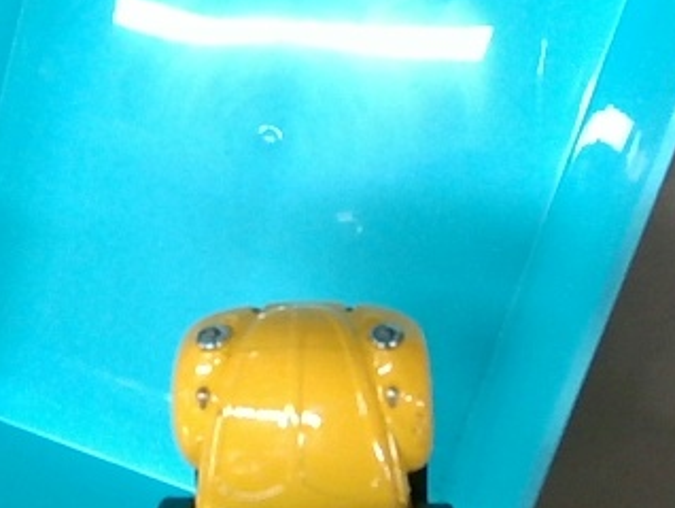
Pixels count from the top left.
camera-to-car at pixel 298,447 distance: 5.5 in
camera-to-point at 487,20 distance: 12.0 in
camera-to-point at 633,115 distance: 9.5 in
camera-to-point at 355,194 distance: 12.6 in
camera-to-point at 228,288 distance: 13.2 in
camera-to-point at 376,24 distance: 12.2 in
